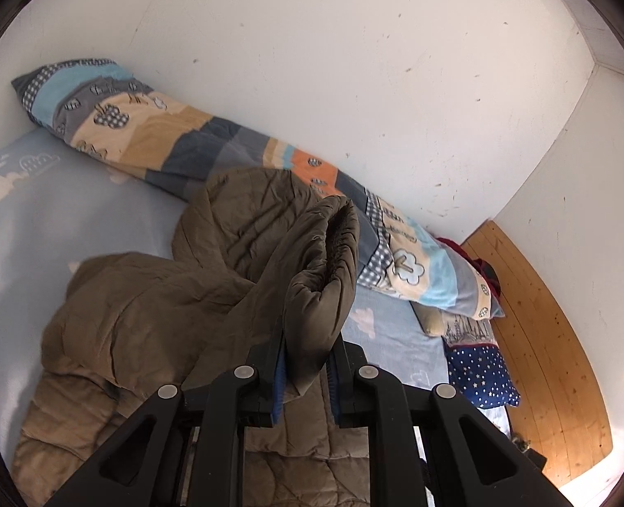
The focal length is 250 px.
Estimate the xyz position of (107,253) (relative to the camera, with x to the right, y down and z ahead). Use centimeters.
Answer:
(-36.0, -0.3, 34.0)

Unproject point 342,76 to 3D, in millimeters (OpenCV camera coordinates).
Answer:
(115, -658, 775)

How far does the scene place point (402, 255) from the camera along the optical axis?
69.9 cm

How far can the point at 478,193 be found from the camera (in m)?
1.079

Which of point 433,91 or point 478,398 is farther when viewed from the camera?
point 433,91

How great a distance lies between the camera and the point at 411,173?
1027mm

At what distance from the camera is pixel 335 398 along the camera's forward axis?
0.230ft

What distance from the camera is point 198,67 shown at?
2.320ft

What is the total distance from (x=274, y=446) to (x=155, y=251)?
0.386 meters

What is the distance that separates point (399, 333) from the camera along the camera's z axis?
67.1 centimetres

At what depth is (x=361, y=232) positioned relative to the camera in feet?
2.188

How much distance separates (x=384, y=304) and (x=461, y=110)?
2.900 feet

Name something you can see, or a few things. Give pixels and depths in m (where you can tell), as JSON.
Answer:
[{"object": "jacket", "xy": [145, 311]}, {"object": "white wall", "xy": [350, 65], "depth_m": 0.745}]

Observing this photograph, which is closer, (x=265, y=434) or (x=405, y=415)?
(x=405, y=415)

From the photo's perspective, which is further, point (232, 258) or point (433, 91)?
point (433, 91)

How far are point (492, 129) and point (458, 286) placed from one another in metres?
0.792

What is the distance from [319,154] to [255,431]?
3.137ft

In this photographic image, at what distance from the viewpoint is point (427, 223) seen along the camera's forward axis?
119.0 cm
